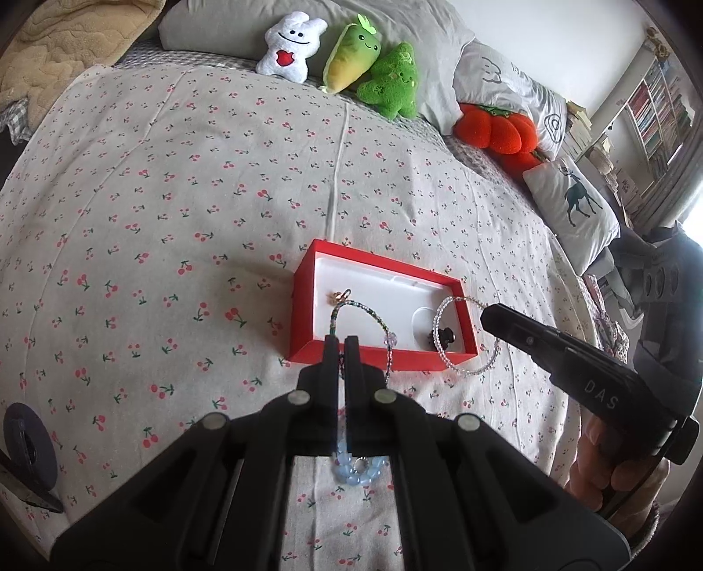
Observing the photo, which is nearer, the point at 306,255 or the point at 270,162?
the point at 306,255

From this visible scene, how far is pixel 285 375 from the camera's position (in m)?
0.21

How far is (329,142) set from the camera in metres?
0.38

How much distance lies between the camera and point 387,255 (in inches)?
13.04

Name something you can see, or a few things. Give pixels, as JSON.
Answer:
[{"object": "clear beaded bracelet", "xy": [443, 338]}, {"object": "green beaded bracelet", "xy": [351, 308]}]

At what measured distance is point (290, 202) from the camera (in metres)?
0.30

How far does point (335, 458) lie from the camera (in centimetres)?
18.7

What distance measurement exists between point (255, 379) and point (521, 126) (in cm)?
99.7

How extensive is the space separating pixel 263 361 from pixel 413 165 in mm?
387

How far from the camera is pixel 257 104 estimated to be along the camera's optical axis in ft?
1.12

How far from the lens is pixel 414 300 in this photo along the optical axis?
271 mm

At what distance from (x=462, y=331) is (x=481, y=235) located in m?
0.28

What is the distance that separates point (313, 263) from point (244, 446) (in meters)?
0.16

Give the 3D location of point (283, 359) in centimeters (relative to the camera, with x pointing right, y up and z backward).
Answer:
(-4.8, -7.0, -21.6)

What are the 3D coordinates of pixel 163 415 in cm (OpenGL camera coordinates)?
(-13.1, -10.3, -15.0)

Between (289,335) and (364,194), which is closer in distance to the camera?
(289,335)

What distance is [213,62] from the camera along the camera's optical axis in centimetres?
41.3
